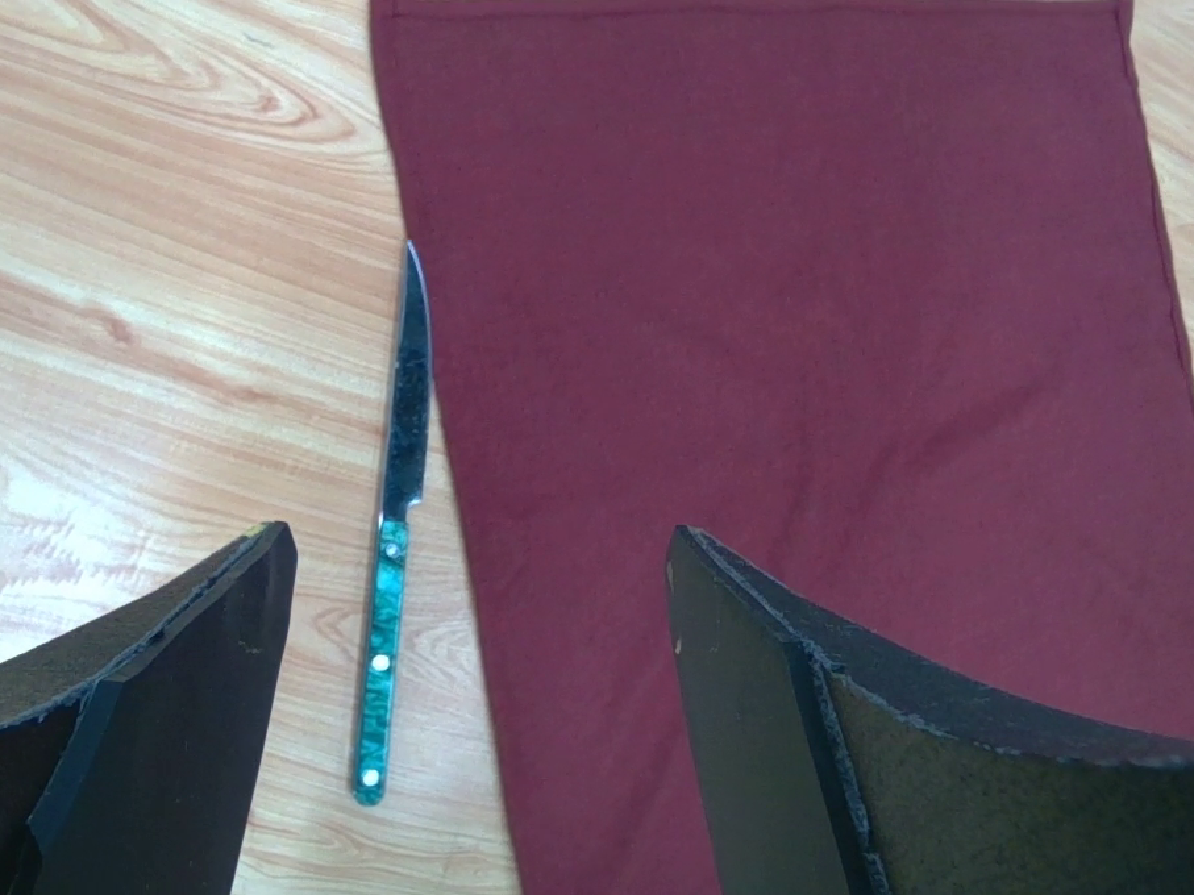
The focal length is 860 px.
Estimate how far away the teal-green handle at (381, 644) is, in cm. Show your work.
Physical size ≈ 11.8 cm
Endpoints: (367, 805), (393, 519)
Apparent size = √((393 - 367)² + (805 - 519)²) = 287 px
Distance from the camera = focal length · physical size / apparent size = 860 · 11.8 / 287 = 35.4 cm
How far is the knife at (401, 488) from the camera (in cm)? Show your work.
Physical size ≈ 22.4 cm
Endpoints: (369, 805), (423, 279)
Apparent size = √((423 - 369)² + (805 - 279)²) = 529 px
Distance from the camera = focal length · physical size / apparent size = 860 · 22.4 / 529 = 36.4 cm
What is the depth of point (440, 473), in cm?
37.4
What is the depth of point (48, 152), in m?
0.331
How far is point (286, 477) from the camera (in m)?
0.352
